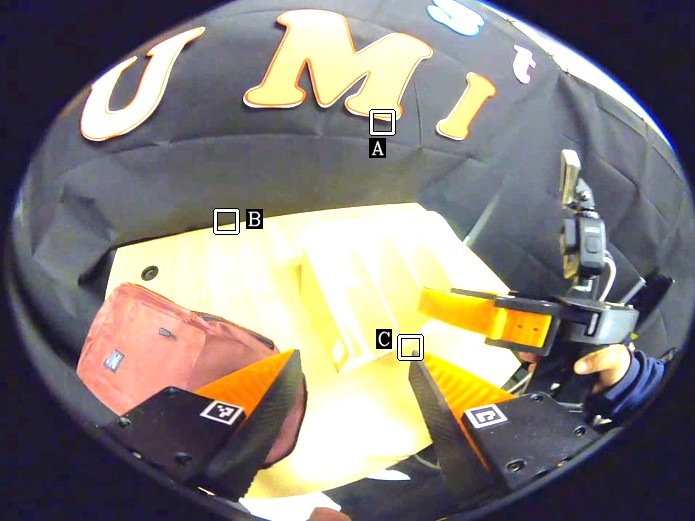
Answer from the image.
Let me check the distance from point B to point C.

22.2in

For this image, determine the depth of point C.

17.0in

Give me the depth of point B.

21.6in

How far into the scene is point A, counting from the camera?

18.8in

